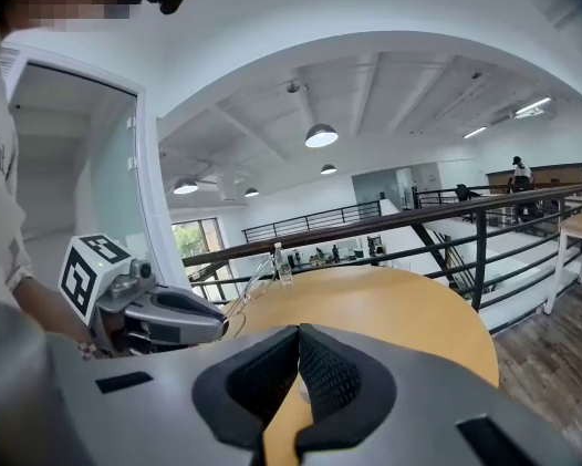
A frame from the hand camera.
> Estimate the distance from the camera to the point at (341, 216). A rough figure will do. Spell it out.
Five hundred eighty-four centimetres
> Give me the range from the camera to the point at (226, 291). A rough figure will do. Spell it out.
Five hundred fifty-five centimetres
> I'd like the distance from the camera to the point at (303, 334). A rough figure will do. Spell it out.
Nine centimetres
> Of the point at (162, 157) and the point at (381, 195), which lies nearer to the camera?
The point at (162, 157)
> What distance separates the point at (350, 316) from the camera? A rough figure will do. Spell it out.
Forty-eight centimetres
